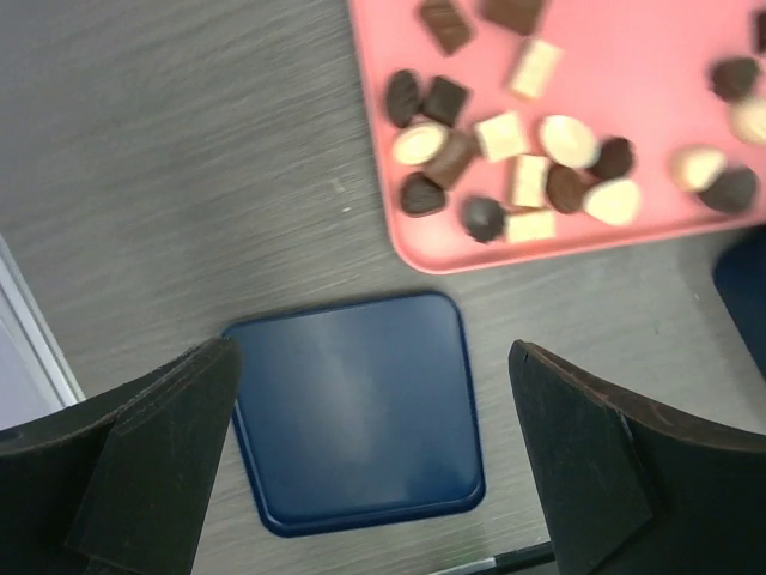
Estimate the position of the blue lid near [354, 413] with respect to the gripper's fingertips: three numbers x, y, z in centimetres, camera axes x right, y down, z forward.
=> (-2.0, 7.8, 21.8)
